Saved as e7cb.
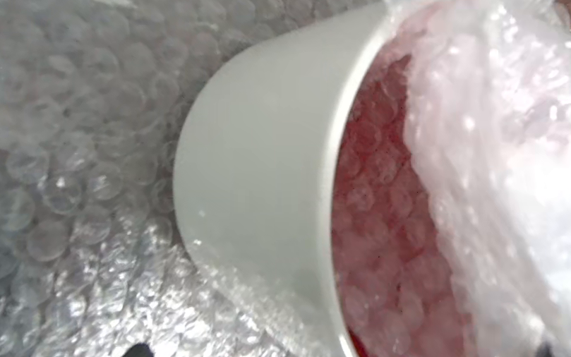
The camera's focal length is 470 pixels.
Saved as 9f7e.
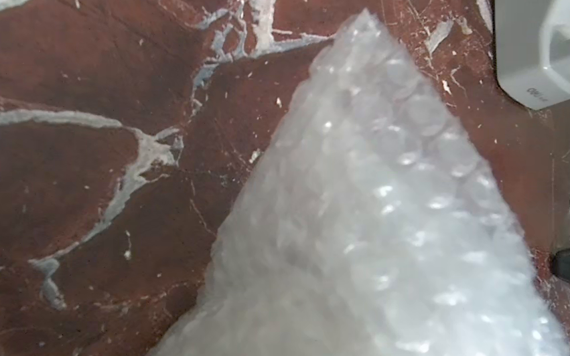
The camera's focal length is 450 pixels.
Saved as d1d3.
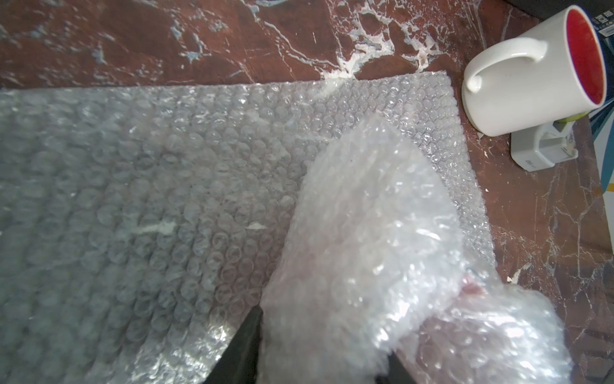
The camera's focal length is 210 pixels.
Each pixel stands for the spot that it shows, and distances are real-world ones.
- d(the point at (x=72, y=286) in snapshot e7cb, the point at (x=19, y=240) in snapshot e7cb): 0.017m
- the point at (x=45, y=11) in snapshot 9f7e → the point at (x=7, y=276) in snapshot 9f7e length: 0.074m
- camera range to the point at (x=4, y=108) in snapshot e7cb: 0.126m
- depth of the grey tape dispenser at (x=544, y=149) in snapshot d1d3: 0.253m
